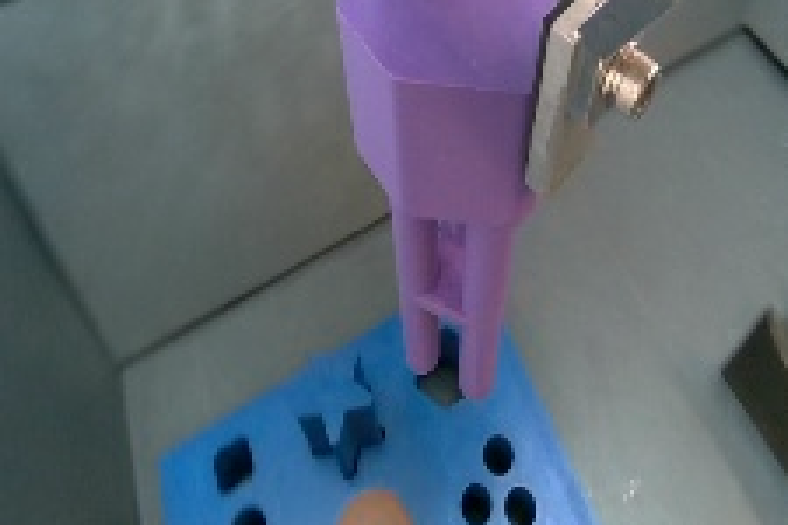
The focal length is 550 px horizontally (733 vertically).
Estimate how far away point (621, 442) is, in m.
0.391
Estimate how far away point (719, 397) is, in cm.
40.4
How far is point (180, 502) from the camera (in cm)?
33.0
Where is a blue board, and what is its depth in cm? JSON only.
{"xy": [250, 512], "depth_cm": 33.3}
